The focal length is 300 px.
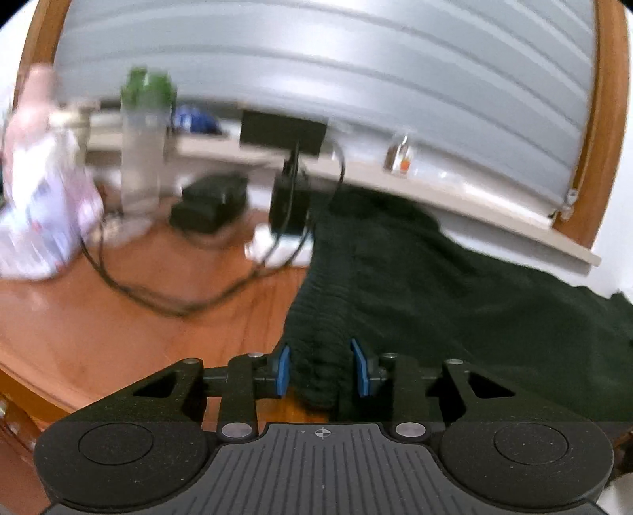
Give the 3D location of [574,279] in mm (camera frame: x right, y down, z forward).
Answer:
(696, 31, 612)

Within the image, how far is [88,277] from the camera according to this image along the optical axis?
8.87 inches

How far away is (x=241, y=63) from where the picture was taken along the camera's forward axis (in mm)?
430

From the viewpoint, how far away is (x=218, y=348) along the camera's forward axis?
0.680 feet

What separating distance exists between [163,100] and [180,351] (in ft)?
1.10

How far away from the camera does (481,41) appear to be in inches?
16.15

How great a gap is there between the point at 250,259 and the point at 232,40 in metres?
0.42

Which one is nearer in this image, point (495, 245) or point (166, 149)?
point (166, 149)

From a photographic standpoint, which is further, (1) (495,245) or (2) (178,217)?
(1) (495,245)

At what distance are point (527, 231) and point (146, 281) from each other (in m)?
0.65

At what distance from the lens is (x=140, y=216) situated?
1.104ft

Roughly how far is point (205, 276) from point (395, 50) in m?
0.51

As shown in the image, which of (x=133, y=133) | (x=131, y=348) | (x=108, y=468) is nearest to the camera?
(x=108, y=468)

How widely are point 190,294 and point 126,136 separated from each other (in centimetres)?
26.5

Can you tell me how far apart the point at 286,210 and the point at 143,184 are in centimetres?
23.5

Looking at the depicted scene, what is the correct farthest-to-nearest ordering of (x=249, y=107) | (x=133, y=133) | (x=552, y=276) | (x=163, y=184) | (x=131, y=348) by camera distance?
1. (x=552, y=276)
2. (x=163, y=184)
3. (x=249, y=107)
4. (x=133, y=133)
5. (x=131, y=348)

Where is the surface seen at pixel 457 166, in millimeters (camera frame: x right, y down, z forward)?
(278, -214, 557)

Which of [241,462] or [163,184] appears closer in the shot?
[241,462]

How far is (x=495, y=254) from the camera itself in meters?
0.57

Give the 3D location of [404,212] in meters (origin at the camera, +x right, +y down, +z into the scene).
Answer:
(0.132, -0.094, 0.479)

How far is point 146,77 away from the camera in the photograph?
288 mm

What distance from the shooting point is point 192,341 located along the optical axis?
20.5 centimetres

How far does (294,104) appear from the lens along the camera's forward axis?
47.3 centimetres
